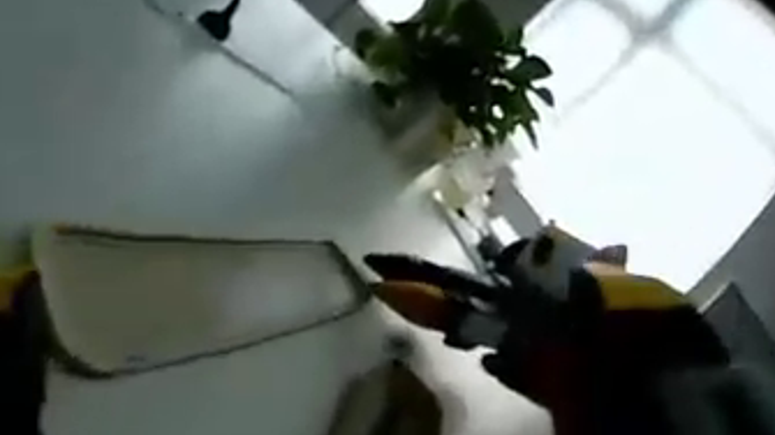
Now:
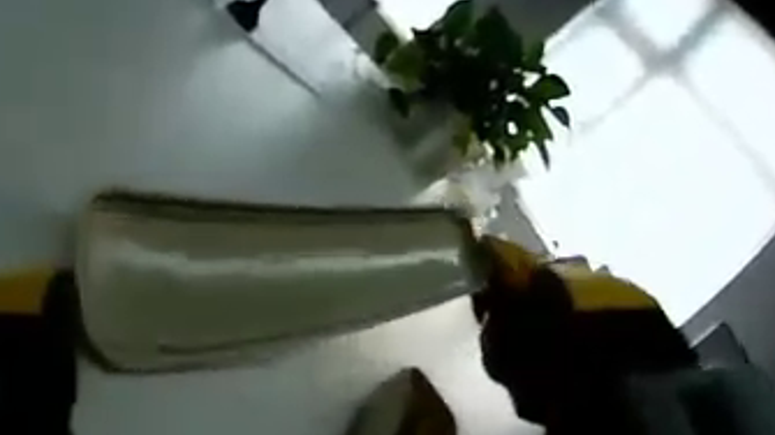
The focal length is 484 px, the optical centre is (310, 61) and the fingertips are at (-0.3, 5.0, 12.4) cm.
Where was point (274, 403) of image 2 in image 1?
[249, 396]
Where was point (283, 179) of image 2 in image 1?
[263, 185]
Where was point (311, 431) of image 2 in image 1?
[289, 422]
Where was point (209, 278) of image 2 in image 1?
[183, 285]
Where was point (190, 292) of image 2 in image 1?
[165, 299]
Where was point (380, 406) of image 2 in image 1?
[361, 397]
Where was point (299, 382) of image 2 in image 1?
[277, 373]
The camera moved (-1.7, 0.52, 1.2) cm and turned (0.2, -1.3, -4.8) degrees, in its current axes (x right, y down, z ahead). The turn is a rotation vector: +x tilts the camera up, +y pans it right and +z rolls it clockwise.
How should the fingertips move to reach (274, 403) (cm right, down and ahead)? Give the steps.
Match in image 1: (249, 396)
Lens distortion: too large to triangulate
Depth ≈ 14.9 cm
Right of the camera ≈ -1.4 cm
Down from the camera ≈ 12.9 cm
Offset = (right, down, depth) - fingertips = (-1.4, 12.9, 14.9) - (-0.3, 5.0, 12.4) = (-1.1, 7.9, 2.5) cm
Between the fingers? no
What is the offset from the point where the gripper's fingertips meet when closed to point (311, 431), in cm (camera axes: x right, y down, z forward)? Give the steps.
Match in image 1: (289, 422)
Lens distortion: too large to triangulate
Depth ≈ 15.0 cm
Right of the camera ≈ 0.0 cm
Down from the camera ≈ 14.6 cm
Offset = (right, down, depth) - fingertips = (0.0, 14.6, 15.0) - (-0.3, 5.0, 12.4) = (0.3, 9.6, 2.6) cm
Between the fingers? no
